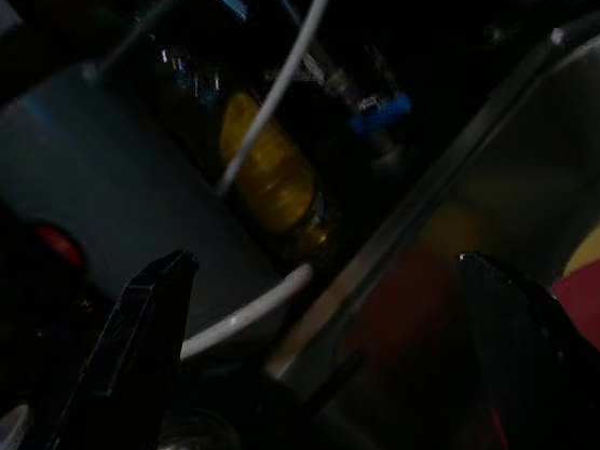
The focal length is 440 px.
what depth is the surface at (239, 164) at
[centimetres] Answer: 38.1 centimetres
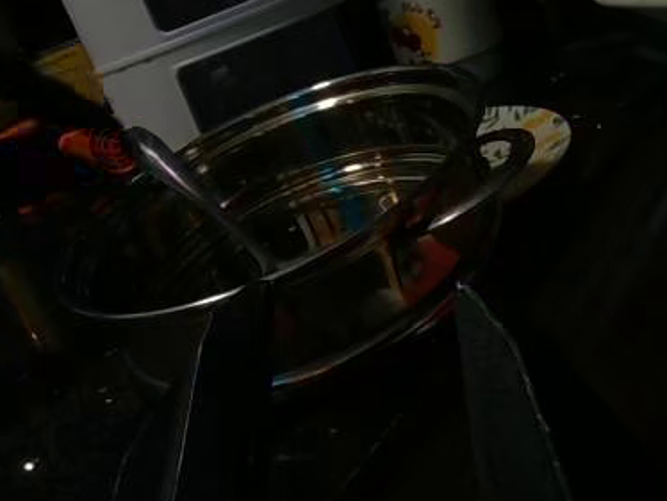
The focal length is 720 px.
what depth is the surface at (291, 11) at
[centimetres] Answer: 48.0 centimetres
